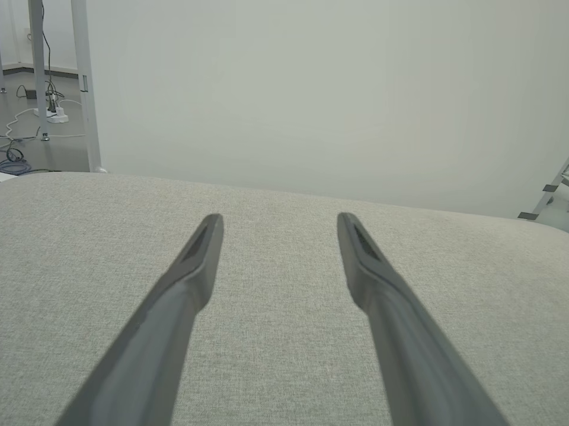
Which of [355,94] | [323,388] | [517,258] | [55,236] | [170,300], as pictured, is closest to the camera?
[170,300]

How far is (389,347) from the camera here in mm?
66

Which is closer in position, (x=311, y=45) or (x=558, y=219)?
(x=311, y=45)

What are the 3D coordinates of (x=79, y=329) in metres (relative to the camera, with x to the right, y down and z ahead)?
(-0.159, 0.091, 0.214)

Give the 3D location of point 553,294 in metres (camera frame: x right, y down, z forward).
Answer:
(0.338, 0.103, 0.371)

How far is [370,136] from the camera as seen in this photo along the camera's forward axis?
69.3 cm

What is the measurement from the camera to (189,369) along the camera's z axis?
0.683ft

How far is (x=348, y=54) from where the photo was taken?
0.592 m

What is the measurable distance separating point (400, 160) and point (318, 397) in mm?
644

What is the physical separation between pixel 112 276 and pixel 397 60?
65.0 centimetres

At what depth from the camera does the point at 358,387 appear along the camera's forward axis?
0.730 feet

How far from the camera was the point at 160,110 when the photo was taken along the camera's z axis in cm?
62.6

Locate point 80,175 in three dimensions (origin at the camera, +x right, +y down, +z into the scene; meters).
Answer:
(-0.320, -0.059, 0.432)

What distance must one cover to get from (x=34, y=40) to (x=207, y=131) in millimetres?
1117

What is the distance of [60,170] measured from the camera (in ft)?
3.788

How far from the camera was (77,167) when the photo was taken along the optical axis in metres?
1.193

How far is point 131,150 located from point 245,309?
0.582 metres

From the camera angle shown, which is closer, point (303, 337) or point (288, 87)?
point (303, 337)

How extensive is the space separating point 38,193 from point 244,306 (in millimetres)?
328

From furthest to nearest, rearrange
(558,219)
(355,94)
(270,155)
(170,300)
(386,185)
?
(558,219), (386,185), (270,155), (355,94), (170,300)

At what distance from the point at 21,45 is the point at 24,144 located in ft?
6.146

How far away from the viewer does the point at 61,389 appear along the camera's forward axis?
0.589ft

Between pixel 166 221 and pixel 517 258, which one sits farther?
pixel 517 258
